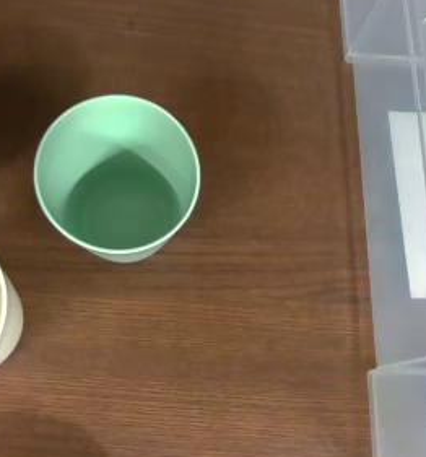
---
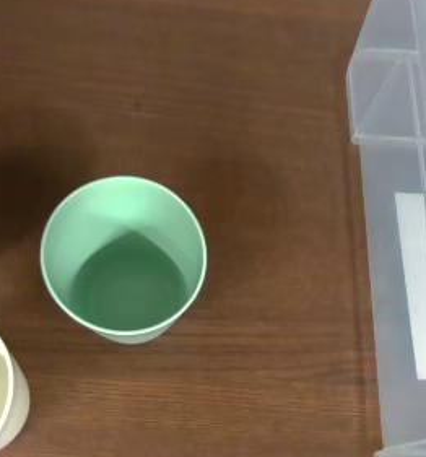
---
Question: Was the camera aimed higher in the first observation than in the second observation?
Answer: No.

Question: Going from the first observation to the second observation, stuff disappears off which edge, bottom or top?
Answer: Bottom.

